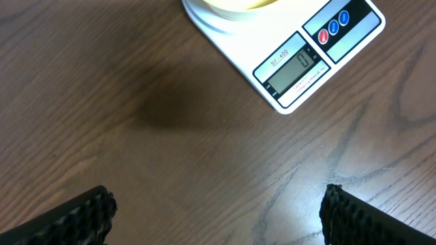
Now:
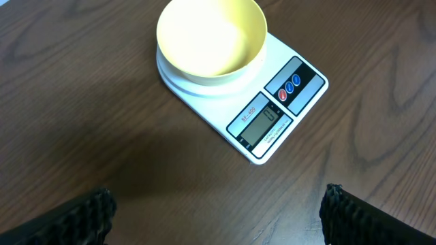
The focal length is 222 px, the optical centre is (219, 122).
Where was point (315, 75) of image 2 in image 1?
[370, 12]
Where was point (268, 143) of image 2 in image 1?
[297, 92]
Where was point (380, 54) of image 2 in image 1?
out of view
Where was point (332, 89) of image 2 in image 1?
[389, 31]
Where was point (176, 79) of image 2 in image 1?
[200, 11]
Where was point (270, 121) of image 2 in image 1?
[304, 67]
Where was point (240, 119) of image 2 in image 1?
[270, 63]
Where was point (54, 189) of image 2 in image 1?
[85, 120]
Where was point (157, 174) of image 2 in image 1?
[179, 114]
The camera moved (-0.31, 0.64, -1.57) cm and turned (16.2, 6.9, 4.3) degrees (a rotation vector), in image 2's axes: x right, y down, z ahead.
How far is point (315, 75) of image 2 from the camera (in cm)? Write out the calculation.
Same point in image 1: (370, 12)
Lens distortion: small
With the camera's turn undone = (370, 12) rotated by (-16.2, -6.9, -4.3) degrees = (317, 78)
Parallax in y = 78 - 75 = 3 px, too small to triangulate
Estimated depth ≈ 29.1 cm
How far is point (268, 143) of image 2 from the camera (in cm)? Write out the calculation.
Same point in image 1: (297, 92)
Lens distortion: small
With the camera's turn undone = (297, 92) rotated by (-16.2, -6.9, -4.3) degrees = (268, 151)
Parallax in y = 151 - 143 = 8 px, too small to triangulate
Estimated depth ≈ 26.3 cm
